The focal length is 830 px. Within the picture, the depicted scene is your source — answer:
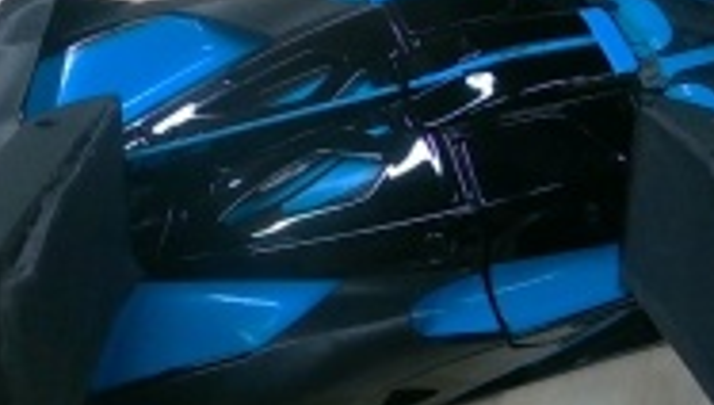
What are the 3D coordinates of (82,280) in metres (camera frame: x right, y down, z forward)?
(-0.026, 0.007, 0.078)

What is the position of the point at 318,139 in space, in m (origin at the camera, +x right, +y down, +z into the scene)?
(-0.005, -0.007, 0.095)

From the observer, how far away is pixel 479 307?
109 millimetres

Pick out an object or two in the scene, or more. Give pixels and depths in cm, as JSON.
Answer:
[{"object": "car", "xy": [444, 143], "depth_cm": 9.7}]

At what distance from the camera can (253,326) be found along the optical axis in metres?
0.09

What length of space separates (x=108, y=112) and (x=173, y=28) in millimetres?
21

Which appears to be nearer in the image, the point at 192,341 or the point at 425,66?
the point at 192,341

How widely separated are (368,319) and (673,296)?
32 mm

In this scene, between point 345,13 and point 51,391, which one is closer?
point 51,391

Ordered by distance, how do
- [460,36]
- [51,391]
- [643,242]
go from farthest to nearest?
[460,36], [643,242], [51,391]

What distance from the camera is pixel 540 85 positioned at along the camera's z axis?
99 millimetres

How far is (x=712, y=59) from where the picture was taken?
0.353 feet

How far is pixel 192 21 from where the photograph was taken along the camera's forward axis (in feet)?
0.34

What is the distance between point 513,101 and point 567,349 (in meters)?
0.04

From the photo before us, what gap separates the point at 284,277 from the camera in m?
0.09

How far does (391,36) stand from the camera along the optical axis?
0.10m

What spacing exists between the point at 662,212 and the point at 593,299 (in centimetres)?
1.4

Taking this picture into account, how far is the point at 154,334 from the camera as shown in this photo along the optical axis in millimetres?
88
